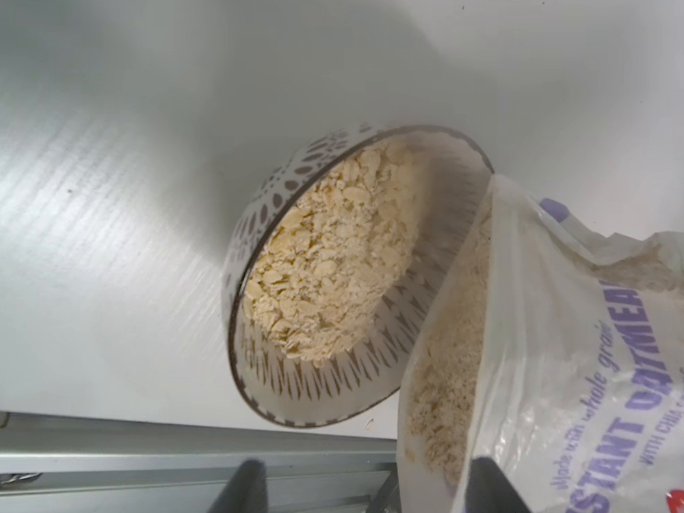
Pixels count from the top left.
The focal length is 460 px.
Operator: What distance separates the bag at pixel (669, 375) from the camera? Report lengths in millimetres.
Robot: 126
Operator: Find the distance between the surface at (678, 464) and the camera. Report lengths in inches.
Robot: 5.3
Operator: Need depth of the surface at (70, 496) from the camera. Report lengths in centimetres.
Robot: 20.7
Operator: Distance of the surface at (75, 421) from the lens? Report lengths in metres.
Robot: 0.197
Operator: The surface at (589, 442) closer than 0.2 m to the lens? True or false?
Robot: true
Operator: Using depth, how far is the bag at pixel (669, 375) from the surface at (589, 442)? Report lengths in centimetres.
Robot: 2.8
